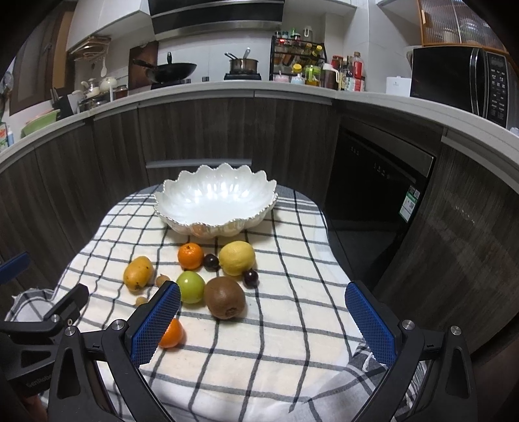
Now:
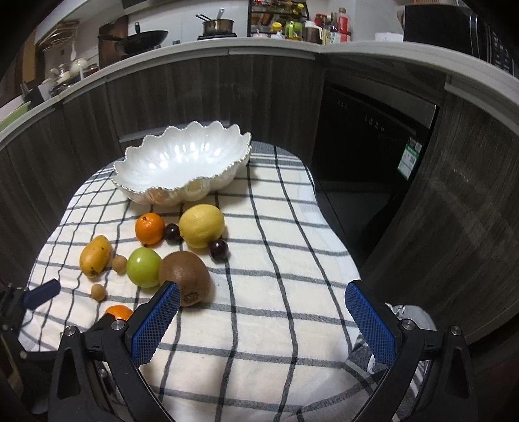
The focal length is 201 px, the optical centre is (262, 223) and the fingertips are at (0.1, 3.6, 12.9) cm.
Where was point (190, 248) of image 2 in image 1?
[226, 275]
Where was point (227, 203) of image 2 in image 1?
[255, 240]
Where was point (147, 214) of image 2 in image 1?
[190, 244]
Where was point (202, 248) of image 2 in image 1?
[236, 276]
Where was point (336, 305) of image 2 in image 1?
[341, 324]
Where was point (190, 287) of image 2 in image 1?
[232, 303]
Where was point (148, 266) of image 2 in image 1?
[194, 286]
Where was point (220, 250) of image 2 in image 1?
[253, 278]
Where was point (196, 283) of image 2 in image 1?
[237, 301]
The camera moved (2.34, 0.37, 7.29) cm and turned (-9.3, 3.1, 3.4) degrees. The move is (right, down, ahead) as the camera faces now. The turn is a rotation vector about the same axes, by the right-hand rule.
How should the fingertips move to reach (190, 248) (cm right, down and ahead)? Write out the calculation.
Same point in image 1: (226, 275)
Lens distortion: too large to triangulate
Depth ≈ 26.3 cm
Right of the camera ≈ -10.0 cm
Down from the camera ≈ 3.5 cm
Offset = (right, down, depth) - fingertips = (-10.0, 3.5, 26.3) - (0.1, 3.6, 12.9) = (-10.1, -0.1, 13.4) cm
Between the fingers? no
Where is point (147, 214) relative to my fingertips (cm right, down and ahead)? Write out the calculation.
Same point in image 1: (190, 244)
Lens distortion: too large to triangulate
Depth ≈ 25.6 cm
Right of the camera ≈ -16.6 cm
Down from the camera ≈ -1.3 cm
Offset = (right, down, depth) - fingertips = (-16.6, -1.3, 25.6) - (0.1, 3.6, 12.9) = (-16.7, -4.9, 12.7) cm
Between the fingers? no
